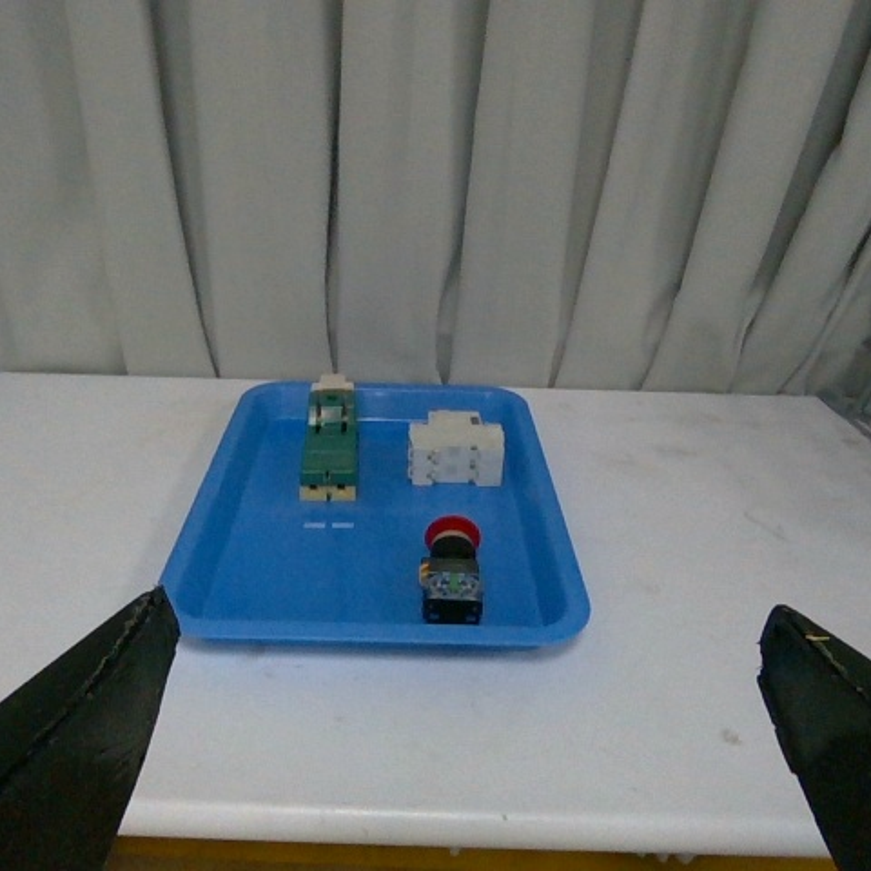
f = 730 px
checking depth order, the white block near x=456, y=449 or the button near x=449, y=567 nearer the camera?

Should be the button.

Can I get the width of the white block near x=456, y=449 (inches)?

My estimate is 2.9 in.

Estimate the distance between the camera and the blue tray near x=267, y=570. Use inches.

Roughly 19.7 in.

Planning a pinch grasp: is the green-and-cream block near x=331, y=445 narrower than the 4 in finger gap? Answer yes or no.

yes

